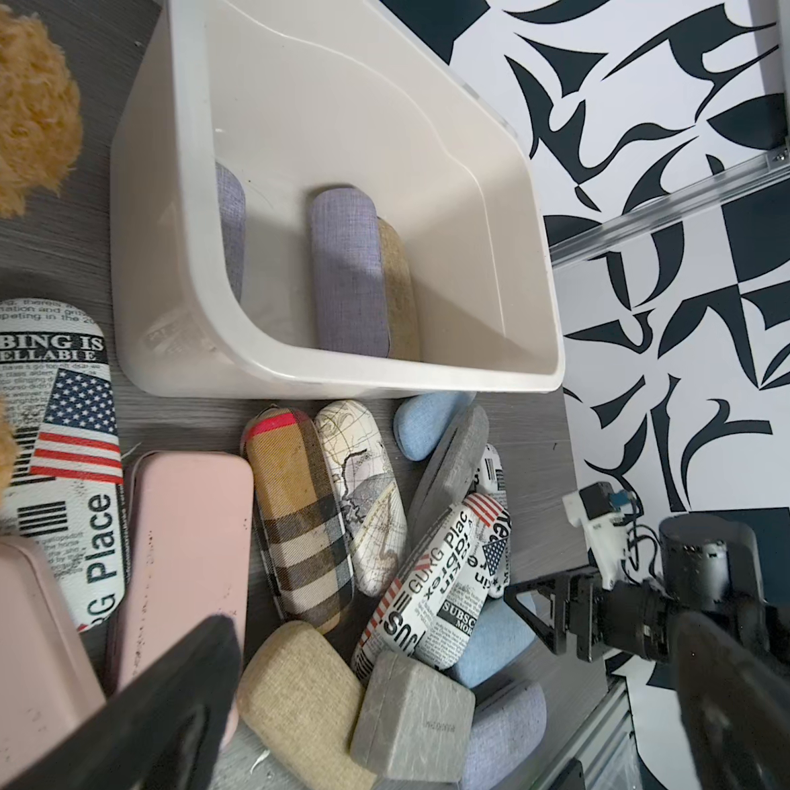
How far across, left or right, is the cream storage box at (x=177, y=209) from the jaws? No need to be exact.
Maybe 4 in left.
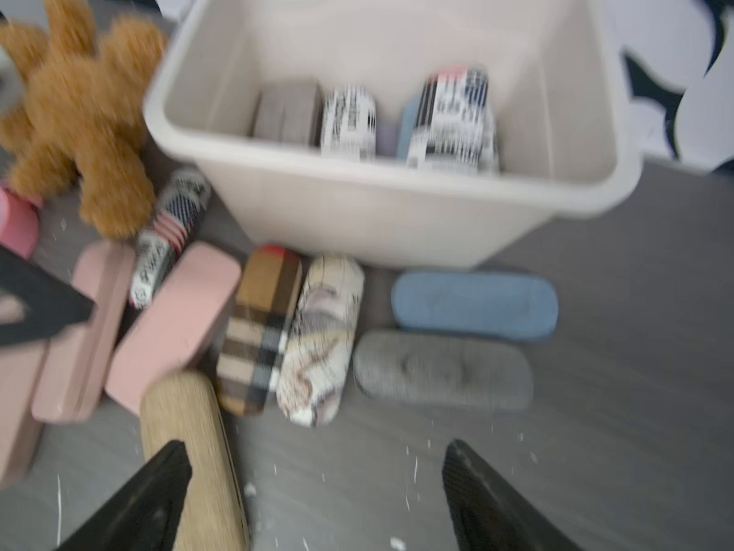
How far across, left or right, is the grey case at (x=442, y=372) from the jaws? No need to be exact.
Maybe 4 in right.
